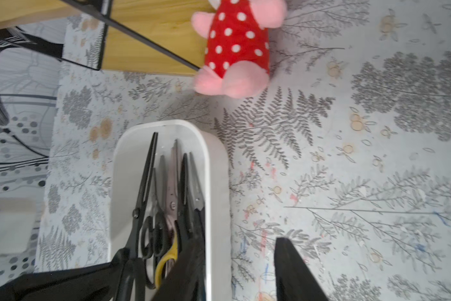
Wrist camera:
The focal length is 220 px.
tcp to the white storage box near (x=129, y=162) along the approach axis, how far 8 in
Tell me whether the white storage box is left or right of the end effector. left
